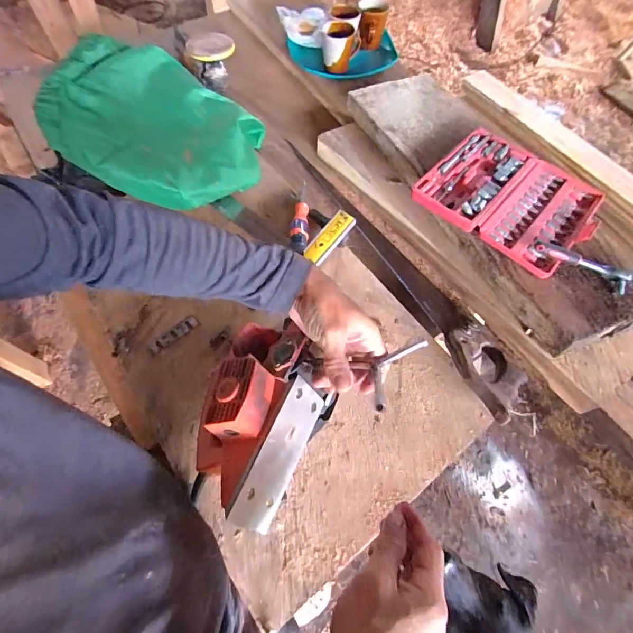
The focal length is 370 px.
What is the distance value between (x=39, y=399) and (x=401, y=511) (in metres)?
0.31

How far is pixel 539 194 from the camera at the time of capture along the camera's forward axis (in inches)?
25.68

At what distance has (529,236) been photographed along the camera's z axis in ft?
1.99

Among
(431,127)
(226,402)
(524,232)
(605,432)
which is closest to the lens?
(226,402)

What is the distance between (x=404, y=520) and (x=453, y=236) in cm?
49.7

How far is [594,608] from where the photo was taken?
47.76 inches

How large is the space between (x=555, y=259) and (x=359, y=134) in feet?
1.56

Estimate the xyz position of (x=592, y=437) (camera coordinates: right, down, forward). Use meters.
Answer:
(1.058, 0.466, 1.429)

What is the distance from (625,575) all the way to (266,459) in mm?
1539

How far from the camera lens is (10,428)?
246 mm

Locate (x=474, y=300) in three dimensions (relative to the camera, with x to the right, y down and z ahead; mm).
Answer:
(283, -29, 665)

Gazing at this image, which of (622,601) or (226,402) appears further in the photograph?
(622,601)

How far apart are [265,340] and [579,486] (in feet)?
4.75

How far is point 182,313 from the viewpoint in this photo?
60.2 centimetres

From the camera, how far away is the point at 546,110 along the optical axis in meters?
2.07

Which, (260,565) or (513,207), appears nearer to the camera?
(260,565)

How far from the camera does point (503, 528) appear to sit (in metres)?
1.24

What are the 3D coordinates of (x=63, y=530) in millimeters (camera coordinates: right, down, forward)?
(-177, 150, 261)

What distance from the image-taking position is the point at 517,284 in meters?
0.58

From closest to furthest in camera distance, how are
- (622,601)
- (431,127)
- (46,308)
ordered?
1. (431,127)
2. (622,601)
3. (46,308)

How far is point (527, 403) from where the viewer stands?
1.44m

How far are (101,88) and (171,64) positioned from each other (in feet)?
0.45

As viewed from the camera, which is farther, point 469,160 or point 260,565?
point 469,160
